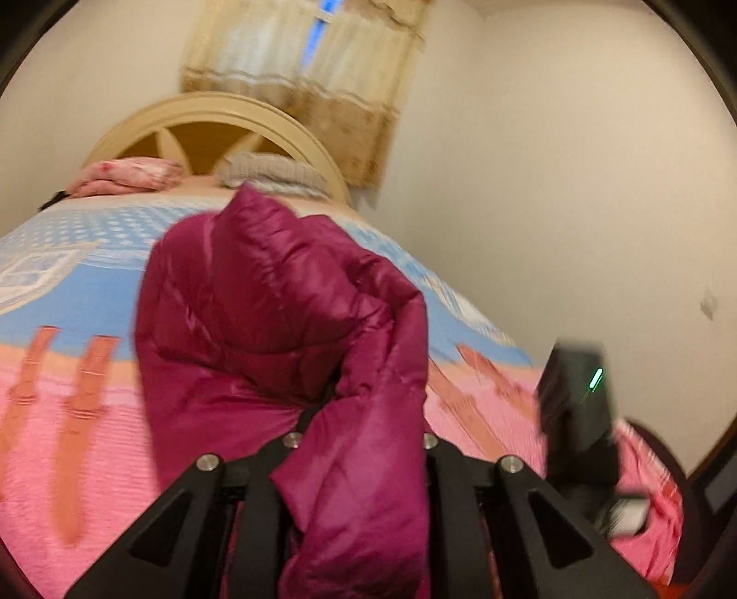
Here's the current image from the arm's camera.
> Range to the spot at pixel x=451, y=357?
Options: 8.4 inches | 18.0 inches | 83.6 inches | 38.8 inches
18.0 inches
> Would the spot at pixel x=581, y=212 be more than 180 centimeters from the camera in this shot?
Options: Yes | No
No
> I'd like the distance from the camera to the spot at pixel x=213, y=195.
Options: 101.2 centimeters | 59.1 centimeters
101.2 centimeters
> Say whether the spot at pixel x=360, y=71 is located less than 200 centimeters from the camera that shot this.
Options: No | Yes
Yes
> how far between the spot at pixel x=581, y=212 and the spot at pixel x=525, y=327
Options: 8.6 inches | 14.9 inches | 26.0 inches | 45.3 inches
26.0 inches
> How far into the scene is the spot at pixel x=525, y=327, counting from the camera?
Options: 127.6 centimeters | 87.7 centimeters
127.6 centimeters
